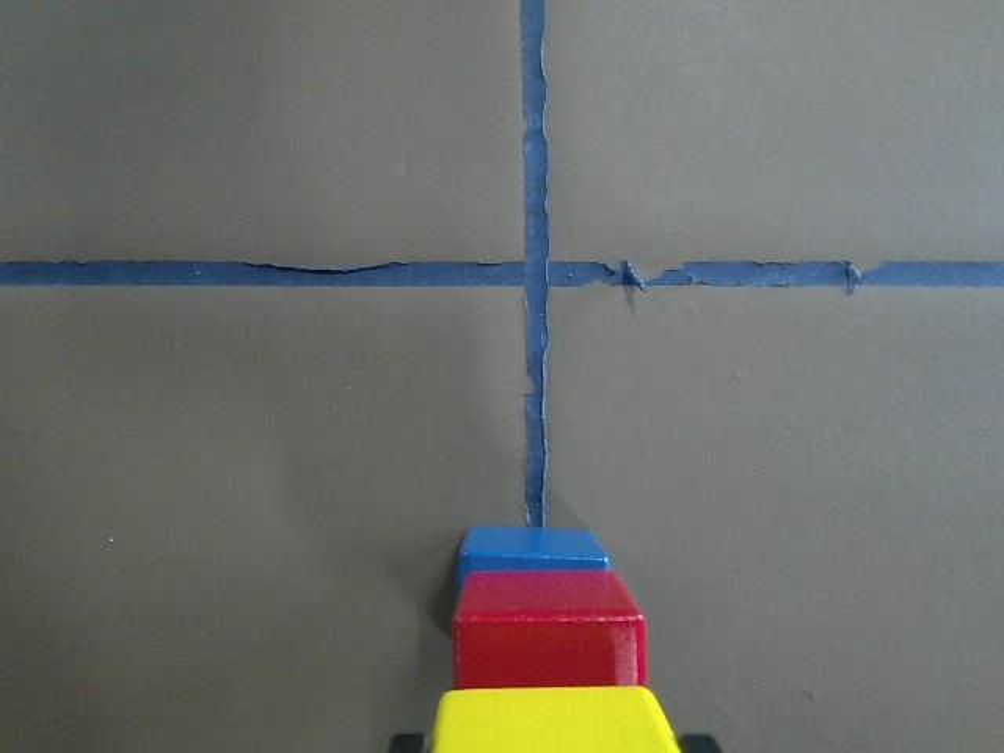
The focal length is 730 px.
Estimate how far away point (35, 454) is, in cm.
28.8
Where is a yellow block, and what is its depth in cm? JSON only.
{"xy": [551, 722], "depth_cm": 15.2}
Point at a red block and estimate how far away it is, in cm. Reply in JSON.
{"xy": [551, 626], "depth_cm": 19.5}
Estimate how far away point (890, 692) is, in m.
0.286
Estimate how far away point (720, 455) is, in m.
0.288
